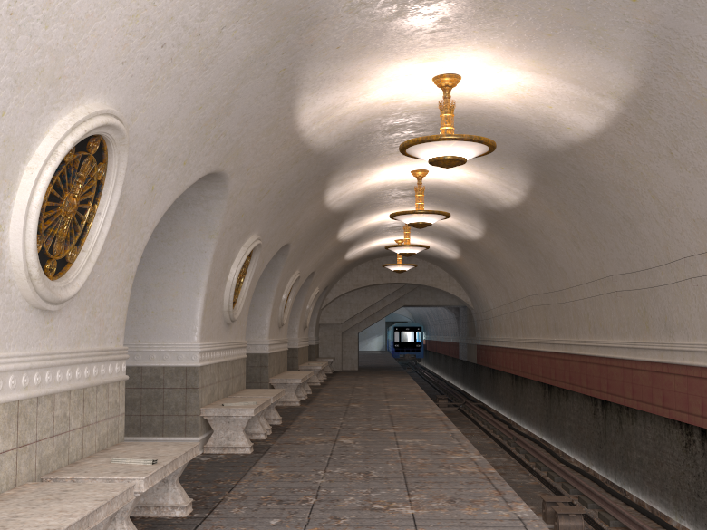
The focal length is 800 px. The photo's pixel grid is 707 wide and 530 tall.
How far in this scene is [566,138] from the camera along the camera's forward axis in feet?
31.0

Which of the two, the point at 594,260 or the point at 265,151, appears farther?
the point at 594,260

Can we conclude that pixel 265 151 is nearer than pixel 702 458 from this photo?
Yes

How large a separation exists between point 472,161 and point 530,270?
4997 millimetres

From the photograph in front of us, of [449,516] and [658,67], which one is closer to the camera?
[449,516]

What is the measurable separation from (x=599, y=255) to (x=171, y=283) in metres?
6.34

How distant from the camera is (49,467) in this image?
15.6 ft

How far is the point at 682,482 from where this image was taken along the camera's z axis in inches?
383

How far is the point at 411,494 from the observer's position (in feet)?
21.8

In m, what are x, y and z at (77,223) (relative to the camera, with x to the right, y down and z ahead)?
(-1.67, -0.25, 4.87)

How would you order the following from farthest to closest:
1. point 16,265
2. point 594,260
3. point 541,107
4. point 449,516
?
1. point 594,260
2. point 541,107
3. point 449,516
4. point 16,265

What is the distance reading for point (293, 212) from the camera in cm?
1194

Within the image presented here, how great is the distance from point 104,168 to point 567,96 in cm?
511

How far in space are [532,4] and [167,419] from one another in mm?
5683

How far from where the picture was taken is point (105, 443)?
577 centimetres

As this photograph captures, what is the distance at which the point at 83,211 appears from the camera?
5.18 m

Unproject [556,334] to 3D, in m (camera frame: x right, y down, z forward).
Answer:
(4.01, 1.38, 15.85)

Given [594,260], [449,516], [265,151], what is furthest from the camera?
[594,260]

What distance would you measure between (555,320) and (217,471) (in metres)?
9.75

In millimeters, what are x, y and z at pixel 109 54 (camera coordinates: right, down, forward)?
(-1316, -1133, 4342)

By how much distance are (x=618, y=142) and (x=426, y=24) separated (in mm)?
2885

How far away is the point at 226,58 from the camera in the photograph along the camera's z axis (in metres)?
5.69

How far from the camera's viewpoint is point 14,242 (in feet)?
13.5
